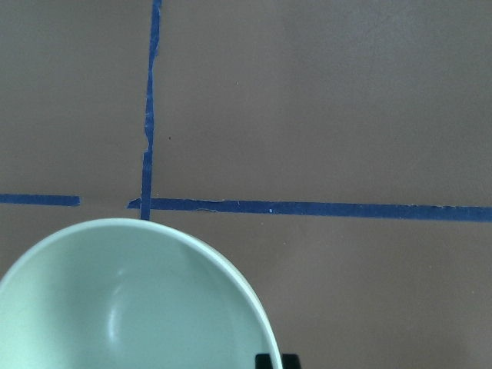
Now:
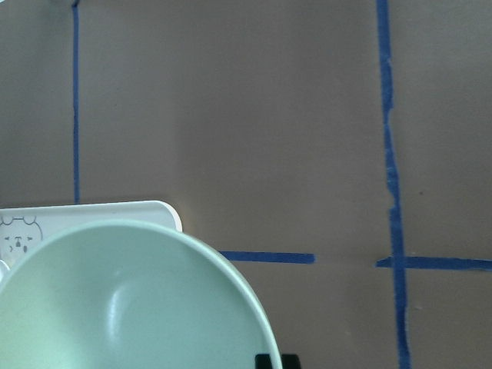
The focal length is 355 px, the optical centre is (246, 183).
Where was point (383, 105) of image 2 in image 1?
[149, 53]
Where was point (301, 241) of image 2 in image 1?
[70, 183]
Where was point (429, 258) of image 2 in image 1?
[169, 200]
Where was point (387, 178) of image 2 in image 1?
[145, 123]
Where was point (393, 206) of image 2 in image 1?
[147, 150]
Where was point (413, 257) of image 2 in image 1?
[157, 199]
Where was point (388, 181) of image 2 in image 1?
[146, 125]
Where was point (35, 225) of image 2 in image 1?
out of view
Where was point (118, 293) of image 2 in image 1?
out of view
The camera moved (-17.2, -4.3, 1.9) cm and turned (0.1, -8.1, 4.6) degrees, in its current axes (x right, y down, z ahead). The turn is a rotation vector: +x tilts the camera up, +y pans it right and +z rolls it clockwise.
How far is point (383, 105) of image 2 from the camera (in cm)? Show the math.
In image 1: (149, 53)
Lens distortion: small
With the camera's turn undone = (149, 53) rotated by (-0.1, 8.1, -4.6) degrees = (192, 64)
Disparity in x = 192 - 383 = -191 px
Pixels from centre = 192 - 246 = -54 px
Depth = (focal length × move right - pixels from centre × move ahead) / disparity = (355 × (-17.2) - (-54) × 1.9) / (-191) = (-6106 - (-102.6)) / (-191) = -6003.4 / (-191) = 31.4 cm
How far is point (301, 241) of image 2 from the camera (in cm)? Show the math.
In image 1: (70, 183)
Lens distortion: small
With the camera's turn undone = (70, 183) rotated by (-0.1, 8.1, -4.6) degrees = (129, 195)
Disparity in x = 129 - 301 = -172 px
Pixels from centre = 129 - 246 = -117 px
Depth = (focal length × move right - pixels from centre × move ahead) / disparity = (355 × (-17.2) - (-117) × 1.9) / (-172) = (-6106 - (-222.3)) / (-172) = -5883.7 / (-172) = 34.2 cm
